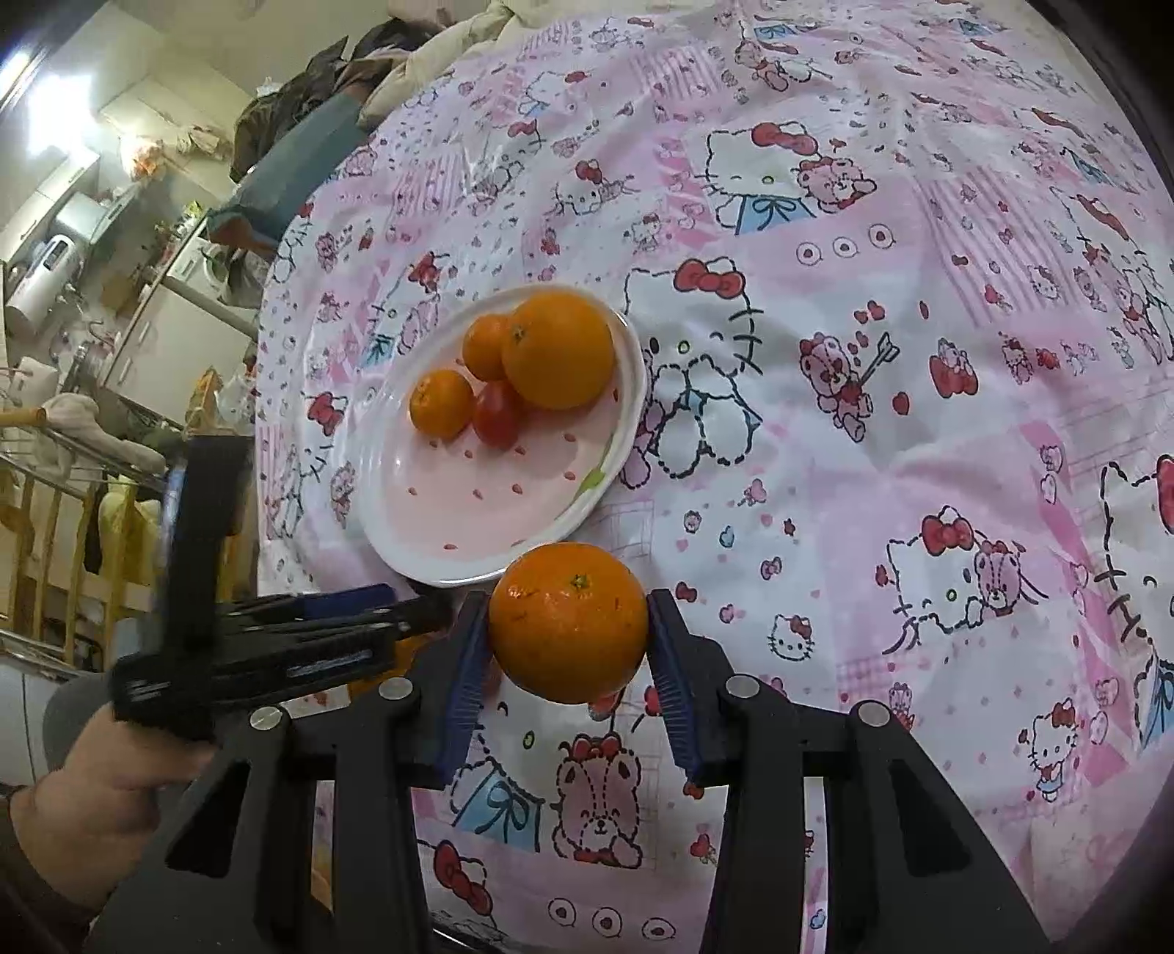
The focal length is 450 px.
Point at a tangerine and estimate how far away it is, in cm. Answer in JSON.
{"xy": [569, 610], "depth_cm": 10.2}
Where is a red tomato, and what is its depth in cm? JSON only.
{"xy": [499, 412], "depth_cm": 25.1}
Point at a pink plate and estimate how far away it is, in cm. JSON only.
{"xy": [454, 511], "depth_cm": 26.9}
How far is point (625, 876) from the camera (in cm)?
13.4
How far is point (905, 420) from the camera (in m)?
0.163
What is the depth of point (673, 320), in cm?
22.7
